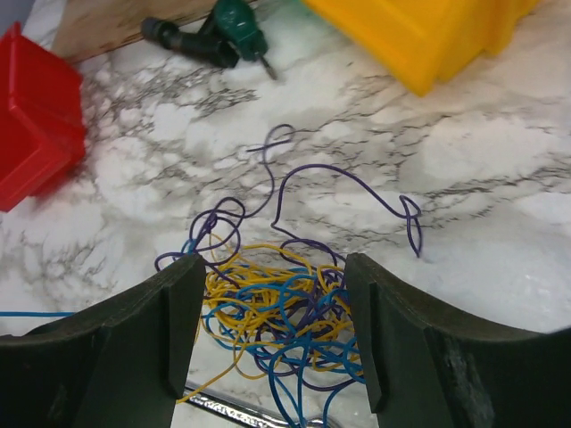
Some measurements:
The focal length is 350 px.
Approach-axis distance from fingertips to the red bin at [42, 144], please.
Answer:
201 mm
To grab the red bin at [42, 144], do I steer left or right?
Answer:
Left
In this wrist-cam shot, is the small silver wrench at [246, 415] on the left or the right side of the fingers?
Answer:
Left
